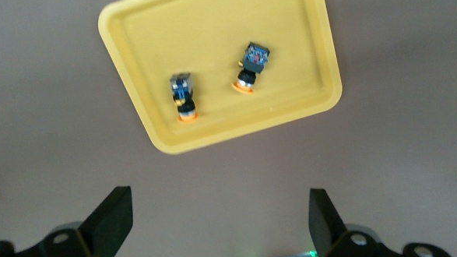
For a straight-on approach to the yellow tray at (194, 25), shift the end effector 65 millimetres to the left and 118 millimetres up.
Projected onto the approach axis, the distance from the fingertips to the yellow tray at (194, 25) comes to 331 millimetres.
